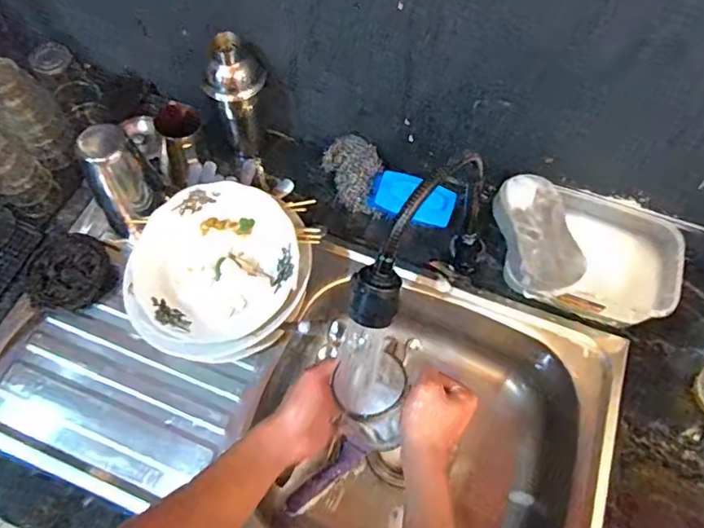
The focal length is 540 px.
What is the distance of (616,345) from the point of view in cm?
71.4

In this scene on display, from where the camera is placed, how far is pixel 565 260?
622mm

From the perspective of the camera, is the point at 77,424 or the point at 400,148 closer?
the point at 77,424

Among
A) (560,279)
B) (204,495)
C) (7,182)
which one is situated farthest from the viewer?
(7,182)

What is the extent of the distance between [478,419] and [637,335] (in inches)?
9.39

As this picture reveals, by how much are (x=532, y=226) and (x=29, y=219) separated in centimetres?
67.3

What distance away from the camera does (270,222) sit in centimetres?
62.4

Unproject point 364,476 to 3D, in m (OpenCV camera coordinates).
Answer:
(0.016, 0.280, 0.735)

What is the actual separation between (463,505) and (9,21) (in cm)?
91.1

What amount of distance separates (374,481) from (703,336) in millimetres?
504

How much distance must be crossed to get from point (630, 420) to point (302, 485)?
1.352ft

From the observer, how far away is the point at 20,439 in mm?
639

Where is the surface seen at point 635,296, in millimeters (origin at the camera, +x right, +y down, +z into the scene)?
(363, 40, 707)

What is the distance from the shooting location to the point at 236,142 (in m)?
0.79

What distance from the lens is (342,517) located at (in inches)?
27.64

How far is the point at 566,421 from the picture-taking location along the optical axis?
0.68 m

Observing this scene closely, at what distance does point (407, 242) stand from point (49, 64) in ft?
1.80

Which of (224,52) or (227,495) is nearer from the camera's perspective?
(227,495)

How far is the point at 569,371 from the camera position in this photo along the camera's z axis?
68.7 centimetres

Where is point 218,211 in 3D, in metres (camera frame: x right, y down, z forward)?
(-0.158, -0.063, 0.636)

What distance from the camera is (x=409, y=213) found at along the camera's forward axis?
480 mm

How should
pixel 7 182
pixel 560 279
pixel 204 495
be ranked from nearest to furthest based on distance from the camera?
pixel 204 495 < pixel 560 279 < pixel 7 182
